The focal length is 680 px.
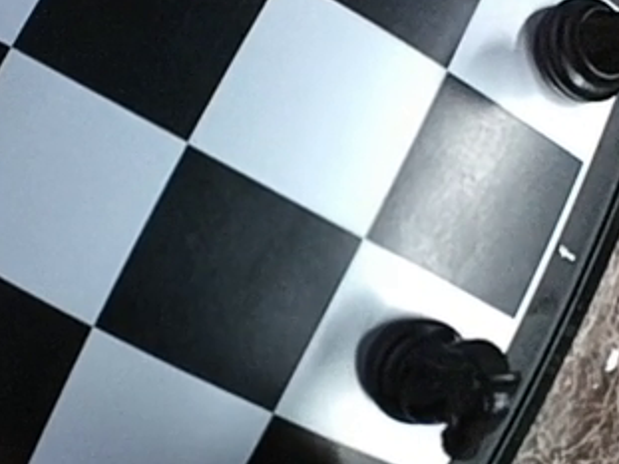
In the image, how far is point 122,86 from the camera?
0.099 meters

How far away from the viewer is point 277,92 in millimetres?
105

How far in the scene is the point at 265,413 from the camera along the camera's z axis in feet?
0.350

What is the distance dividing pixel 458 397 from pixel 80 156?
0.212 ft

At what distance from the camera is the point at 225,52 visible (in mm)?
102

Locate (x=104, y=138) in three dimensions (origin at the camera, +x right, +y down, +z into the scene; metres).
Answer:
(-0.031, -0.014, 0.099)

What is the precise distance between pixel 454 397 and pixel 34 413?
2.50 inches

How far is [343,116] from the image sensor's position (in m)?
0.107

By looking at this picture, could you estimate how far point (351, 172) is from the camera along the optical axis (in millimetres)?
108

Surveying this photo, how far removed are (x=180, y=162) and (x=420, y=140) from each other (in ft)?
0.128

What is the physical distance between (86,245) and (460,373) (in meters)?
0.057

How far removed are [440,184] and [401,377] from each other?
0.106 feet

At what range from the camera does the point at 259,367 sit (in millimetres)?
106

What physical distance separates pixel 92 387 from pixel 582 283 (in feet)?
0.283

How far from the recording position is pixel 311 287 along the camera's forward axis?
0.107 meters

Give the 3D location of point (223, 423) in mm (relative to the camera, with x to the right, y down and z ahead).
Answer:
(-14, 30, 105)

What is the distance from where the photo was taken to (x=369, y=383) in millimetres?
108

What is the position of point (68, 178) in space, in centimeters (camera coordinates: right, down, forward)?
(-3.6, -0.8, 9.8)
